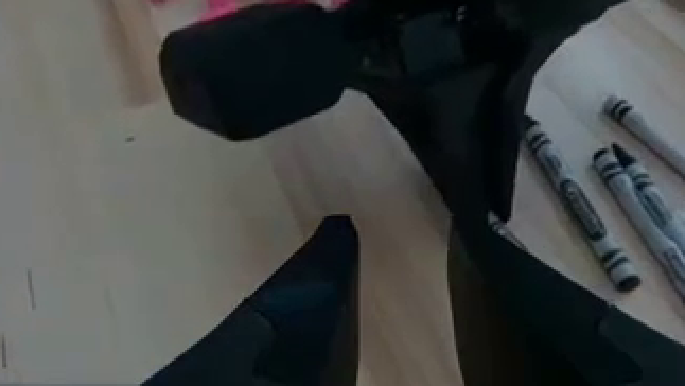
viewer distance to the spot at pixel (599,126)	30.8 cm
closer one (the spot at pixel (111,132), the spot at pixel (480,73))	The spot at pixel (480,73)
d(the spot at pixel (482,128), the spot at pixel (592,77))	12.0 cm
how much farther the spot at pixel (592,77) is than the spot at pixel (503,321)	24.7 cm
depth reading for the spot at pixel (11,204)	24.5 cm
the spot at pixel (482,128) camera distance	24.0 cm
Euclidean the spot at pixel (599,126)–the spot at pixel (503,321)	24.8 cm
